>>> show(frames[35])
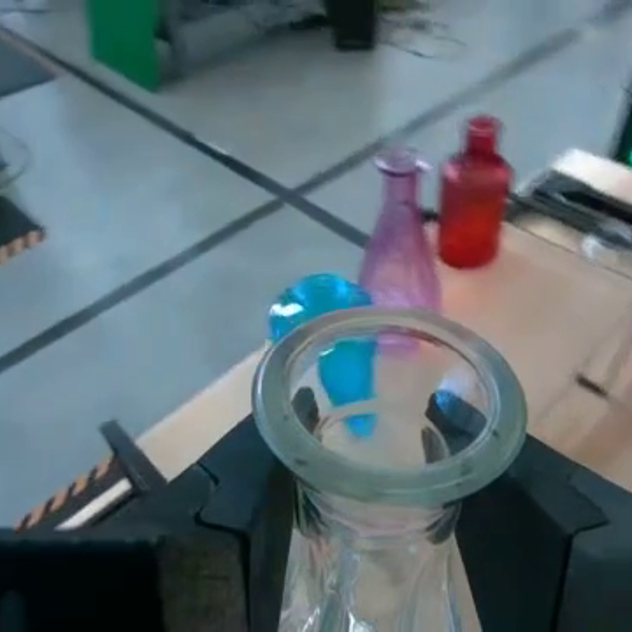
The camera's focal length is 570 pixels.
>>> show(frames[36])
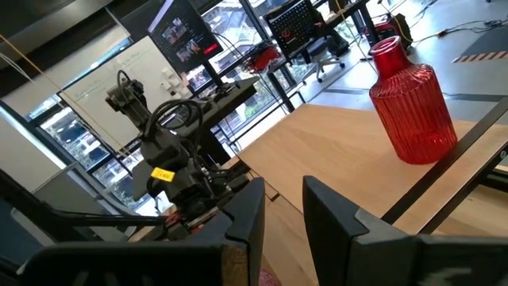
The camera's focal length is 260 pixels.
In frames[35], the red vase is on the right.
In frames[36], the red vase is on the right.
